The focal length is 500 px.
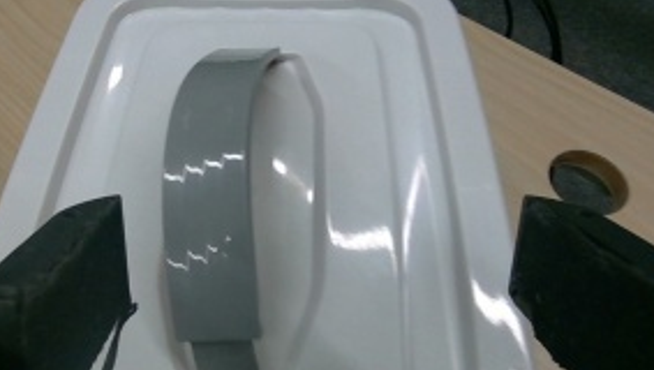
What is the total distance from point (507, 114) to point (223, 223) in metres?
0.289

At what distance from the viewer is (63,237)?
0.074m

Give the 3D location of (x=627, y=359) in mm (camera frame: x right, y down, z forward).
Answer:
(42, 24, 74)

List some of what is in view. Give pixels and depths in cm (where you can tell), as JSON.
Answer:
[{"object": "smooth grey handle", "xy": [220, 211], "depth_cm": 13.2}, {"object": "glossy white plastic lid", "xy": [389, 197]}]

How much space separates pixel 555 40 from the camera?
52.73 inches

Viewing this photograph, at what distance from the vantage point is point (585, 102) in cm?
37.9

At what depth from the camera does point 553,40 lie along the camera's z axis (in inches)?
52.86

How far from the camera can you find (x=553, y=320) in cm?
8.9

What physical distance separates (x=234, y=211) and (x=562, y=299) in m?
0.078

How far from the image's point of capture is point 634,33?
1.373m

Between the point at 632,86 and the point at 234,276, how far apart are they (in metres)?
1.400

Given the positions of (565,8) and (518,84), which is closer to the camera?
(518,84)

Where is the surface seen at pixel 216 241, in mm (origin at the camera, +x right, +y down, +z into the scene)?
(-29, 15, 131)

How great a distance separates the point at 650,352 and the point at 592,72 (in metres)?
1.400

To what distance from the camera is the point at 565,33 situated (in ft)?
4.467

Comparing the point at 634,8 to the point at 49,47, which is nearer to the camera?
the point at 49,47

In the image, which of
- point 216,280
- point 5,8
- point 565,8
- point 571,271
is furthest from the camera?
point 565,8

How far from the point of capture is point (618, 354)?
7.6 centimetres
